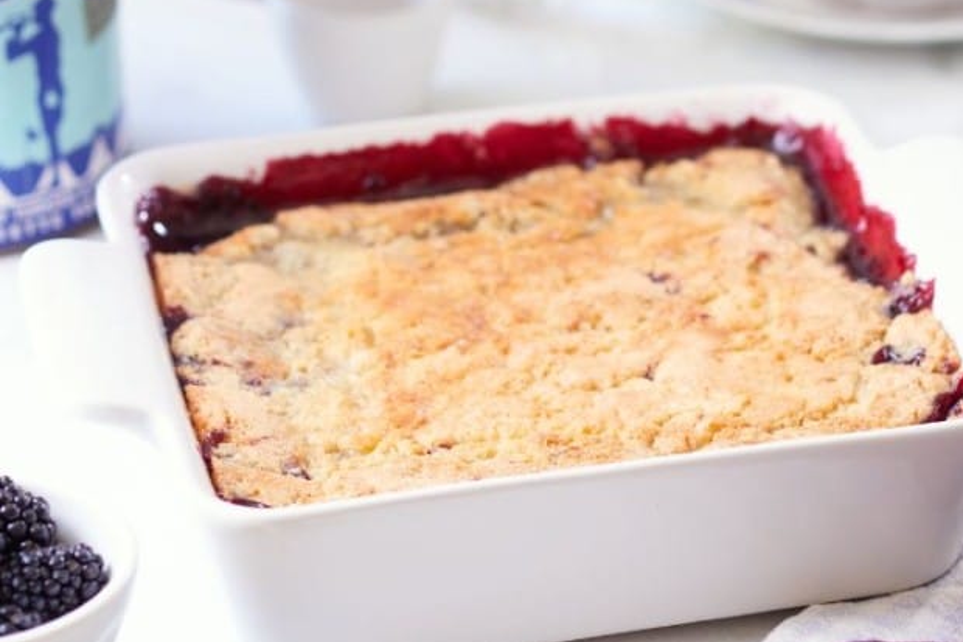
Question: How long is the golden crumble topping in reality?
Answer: The maximum extent of the golden crumble topping is roughly 18.8 cm.

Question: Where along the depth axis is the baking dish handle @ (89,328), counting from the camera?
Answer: The camera's distance to the baking dish handle @ (89,328) comes out to 79.6 cm.

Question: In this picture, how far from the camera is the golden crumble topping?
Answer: Looking through the camera, the golden crumble topping is about 82.6 cm away.

